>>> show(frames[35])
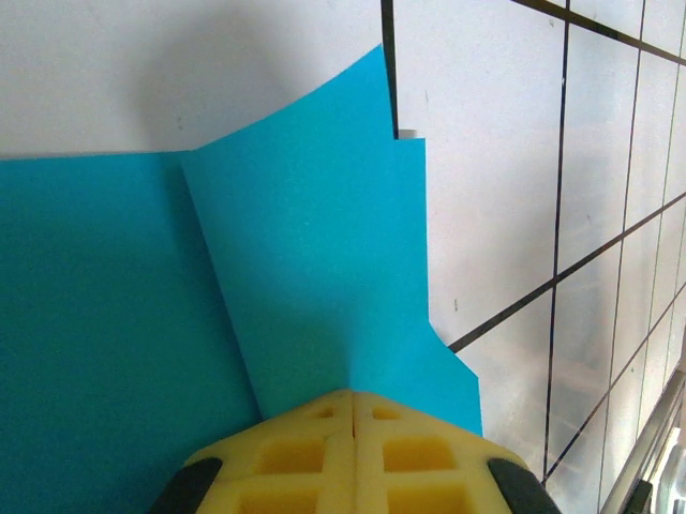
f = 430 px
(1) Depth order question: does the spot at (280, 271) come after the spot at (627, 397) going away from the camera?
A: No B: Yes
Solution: A
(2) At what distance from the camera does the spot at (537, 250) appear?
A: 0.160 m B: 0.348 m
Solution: A
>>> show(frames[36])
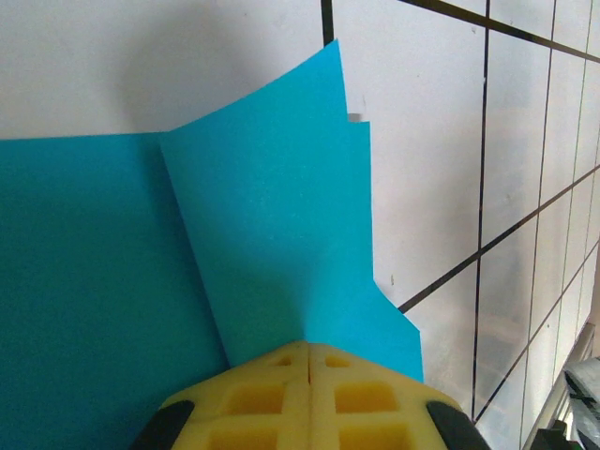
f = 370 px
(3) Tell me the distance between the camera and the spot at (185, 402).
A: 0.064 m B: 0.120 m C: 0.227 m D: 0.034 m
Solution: A
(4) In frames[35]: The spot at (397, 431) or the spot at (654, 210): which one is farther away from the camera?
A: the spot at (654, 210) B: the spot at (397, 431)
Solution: A
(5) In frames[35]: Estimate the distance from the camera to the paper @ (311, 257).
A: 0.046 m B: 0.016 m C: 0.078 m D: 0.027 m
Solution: C
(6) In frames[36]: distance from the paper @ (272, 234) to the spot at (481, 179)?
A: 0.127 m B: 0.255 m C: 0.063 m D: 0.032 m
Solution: A
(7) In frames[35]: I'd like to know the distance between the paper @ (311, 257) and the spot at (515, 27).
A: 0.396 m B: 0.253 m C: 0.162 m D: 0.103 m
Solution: D
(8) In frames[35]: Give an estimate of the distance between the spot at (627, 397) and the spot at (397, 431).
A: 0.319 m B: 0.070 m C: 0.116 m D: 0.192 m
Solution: A
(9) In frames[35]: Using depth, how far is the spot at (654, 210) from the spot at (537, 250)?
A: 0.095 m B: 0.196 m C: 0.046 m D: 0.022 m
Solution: B
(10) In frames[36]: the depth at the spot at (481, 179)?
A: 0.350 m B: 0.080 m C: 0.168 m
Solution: C
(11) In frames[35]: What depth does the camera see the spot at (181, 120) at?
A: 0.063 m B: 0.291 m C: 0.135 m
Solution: A
